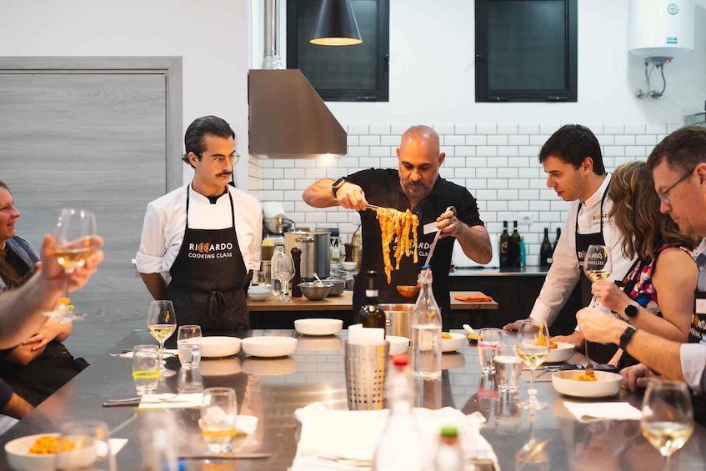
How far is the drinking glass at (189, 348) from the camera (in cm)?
257.8
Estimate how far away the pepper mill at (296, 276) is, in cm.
552.0
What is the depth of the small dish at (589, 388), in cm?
248.0
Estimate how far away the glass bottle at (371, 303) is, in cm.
293.4
